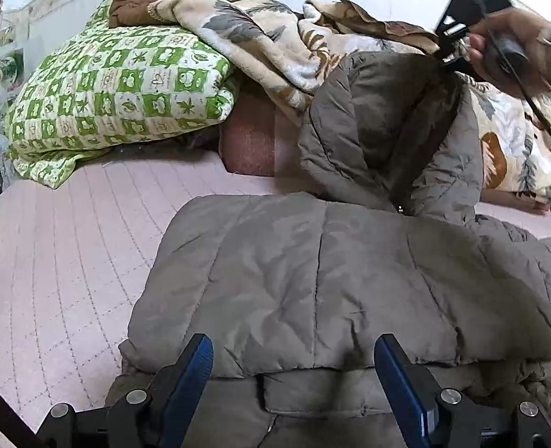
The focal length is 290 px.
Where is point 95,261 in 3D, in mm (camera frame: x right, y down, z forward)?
(-199, 34, 271)

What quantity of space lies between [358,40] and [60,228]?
592 mm

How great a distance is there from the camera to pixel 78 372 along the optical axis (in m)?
0.163

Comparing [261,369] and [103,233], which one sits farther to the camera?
[103,233]

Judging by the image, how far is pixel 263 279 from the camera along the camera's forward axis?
164mm

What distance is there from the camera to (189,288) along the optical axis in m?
0.166

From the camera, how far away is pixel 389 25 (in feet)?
1.536

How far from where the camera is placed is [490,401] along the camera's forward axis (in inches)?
4.99

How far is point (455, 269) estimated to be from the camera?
0.175 metres

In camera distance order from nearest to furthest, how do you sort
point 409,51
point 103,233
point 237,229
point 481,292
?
point 481,292 → point 237,229 → point 103,233 → point 409,51

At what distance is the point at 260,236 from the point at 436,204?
0.238 meters

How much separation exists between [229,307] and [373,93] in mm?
326

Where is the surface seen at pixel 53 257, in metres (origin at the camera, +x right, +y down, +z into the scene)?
(-0.271, 0.029, 0.271)

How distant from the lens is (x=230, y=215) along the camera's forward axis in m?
0.238

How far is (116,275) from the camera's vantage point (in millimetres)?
257

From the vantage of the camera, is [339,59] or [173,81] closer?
[173,81]

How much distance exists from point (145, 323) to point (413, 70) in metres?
0.417

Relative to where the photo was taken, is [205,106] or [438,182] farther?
[205,106]

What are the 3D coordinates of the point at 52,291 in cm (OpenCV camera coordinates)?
(-23.4, 6.0, 22.8)

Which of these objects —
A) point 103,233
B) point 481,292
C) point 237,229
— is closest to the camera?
point 481,292

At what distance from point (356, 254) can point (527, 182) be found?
0.503m

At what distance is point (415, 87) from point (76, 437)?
1.508 feet

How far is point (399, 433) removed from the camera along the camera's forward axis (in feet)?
0.378
